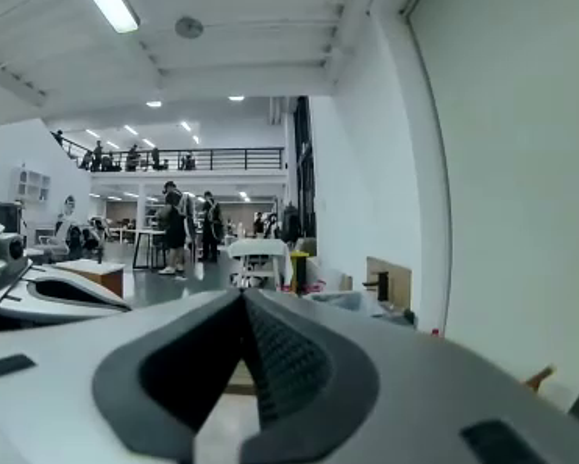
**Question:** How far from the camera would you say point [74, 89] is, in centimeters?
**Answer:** Roughly 190.9 cm.

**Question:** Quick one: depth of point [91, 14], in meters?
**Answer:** Depth: 1.002 m.

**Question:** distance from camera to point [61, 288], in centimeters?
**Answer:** 15.7 cm or so.

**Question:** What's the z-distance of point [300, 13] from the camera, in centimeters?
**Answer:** I'd estimate 150.2 cm.

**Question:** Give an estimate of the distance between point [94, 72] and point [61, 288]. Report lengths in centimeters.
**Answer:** My estimate is 323.8 cm.

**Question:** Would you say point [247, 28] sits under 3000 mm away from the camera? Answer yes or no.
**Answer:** Yes.

